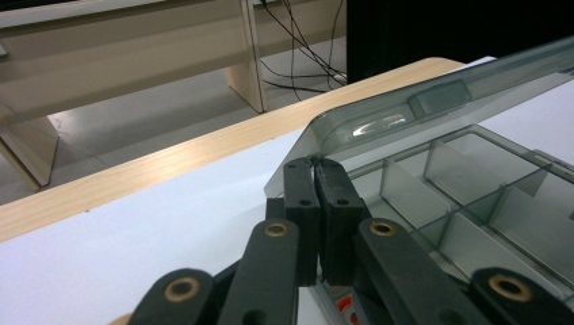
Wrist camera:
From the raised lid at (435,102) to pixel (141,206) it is 26 centimetres.
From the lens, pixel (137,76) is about 137 centimetres away.
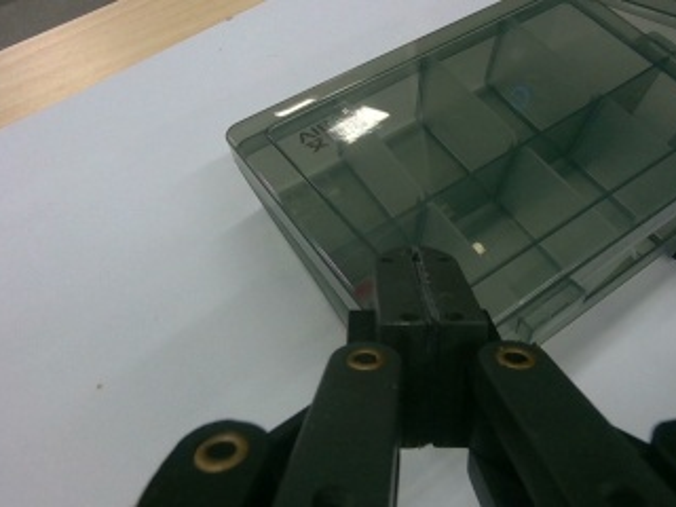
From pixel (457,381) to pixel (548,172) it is 13 centimetres.
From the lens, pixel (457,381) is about 8 centimetres away.
